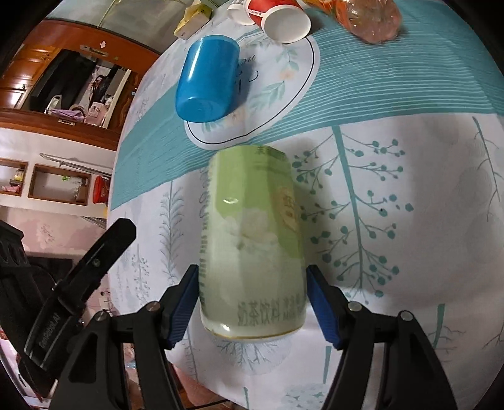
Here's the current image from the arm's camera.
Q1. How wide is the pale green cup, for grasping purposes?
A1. 5.4 centimetres

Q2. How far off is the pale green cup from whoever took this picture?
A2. 8.9 centimetres

